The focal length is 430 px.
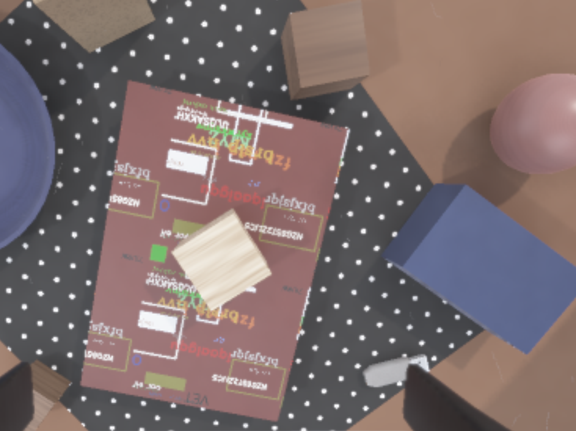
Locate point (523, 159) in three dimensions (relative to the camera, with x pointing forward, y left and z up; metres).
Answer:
(0.267, -0.132, 0.031)

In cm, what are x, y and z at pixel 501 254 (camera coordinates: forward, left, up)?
(27.0, -12.5, -2.5)

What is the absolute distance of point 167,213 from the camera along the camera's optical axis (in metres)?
0.243

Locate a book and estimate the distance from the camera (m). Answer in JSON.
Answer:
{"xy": [178, 196], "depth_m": 0.243}

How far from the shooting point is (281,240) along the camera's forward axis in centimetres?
25.4

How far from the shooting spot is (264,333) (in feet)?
0.846

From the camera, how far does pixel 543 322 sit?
0.278 metres

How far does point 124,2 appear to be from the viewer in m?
0.226

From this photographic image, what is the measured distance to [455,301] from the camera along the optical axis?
0.269 metres

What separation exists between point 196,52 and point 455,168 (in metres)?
0.185

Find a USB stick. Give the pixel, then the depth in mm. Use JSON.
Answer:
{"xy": [391, 370], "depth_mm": 300}

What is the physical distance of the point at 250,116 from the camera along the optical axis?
0.246 meters

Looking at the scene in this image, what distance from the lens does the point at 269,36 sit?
0.907ft

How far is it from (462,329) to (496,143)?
129 mm

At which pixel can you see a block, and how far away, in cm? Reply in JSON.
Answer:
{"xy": [222, 259], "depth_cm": 21.3}
